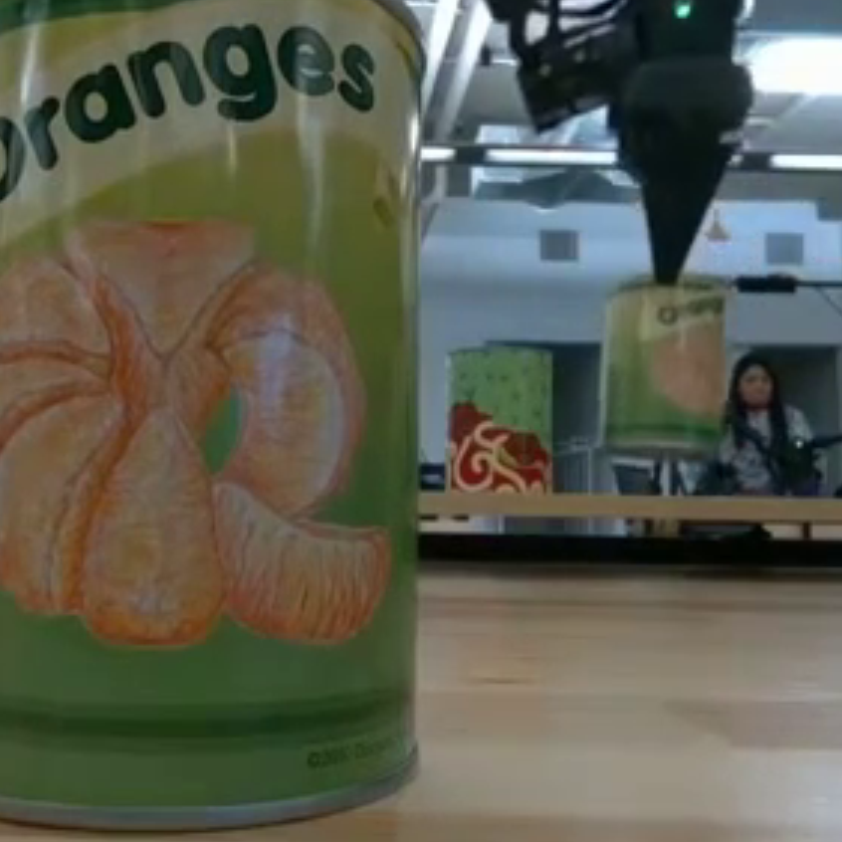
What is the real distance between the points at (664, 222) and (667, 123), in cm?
5.4
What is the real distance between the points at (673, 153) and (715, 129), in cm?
2.2
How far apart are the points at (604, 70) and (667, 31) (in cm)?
3.4
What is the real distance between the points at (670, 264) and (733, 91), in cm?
11.5
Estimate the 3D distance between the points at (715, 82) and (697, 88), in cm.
0.8
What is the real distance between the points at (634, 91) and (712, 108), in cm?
3.5
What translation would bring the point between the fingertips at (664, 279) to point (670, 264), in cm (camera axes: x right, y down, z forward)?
0.0, -0.7, -0.8
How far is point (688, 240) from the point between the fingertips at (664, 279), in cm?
2.5
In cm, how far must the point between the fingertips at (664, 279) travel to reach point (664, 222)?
3.3
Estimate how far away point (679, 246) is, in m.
0.525
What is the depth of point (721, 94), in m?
0.434
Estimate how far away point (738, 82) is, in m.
0.432
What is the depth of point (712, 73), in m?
0.434
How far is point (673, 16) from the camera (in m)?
0.495
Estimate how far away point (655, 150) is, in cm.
49.7
